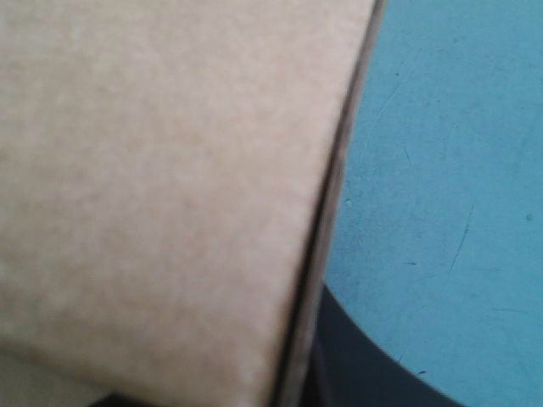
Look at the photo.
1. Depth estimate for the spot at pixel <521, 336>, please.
Approximately 0.221 m.
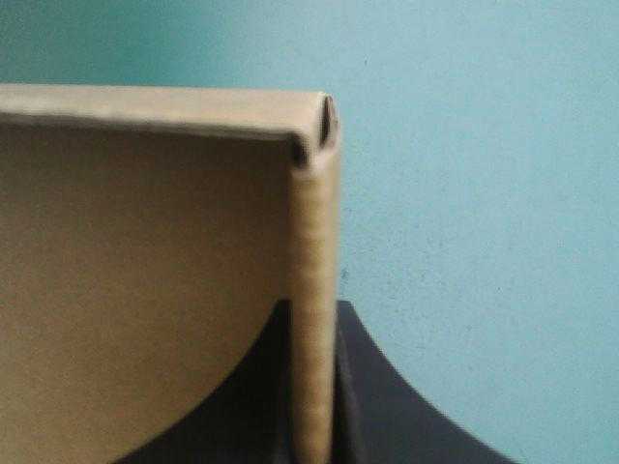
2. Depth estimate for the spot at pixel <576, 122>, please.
Approximately 0.460 m.
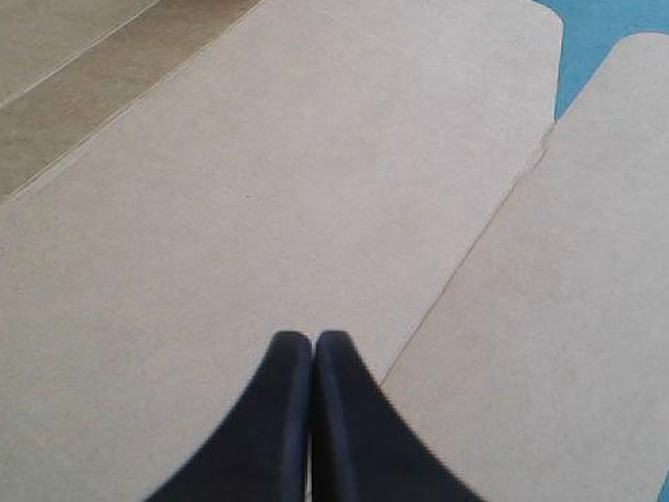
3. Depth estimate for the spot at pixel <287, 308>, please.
Approximately 0.306 m.
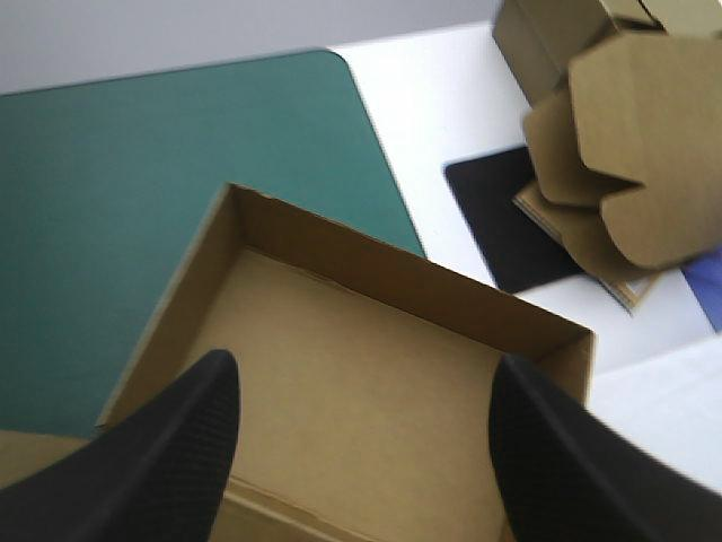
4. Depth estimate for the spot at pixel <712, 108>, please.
Approximately 0.432 m.
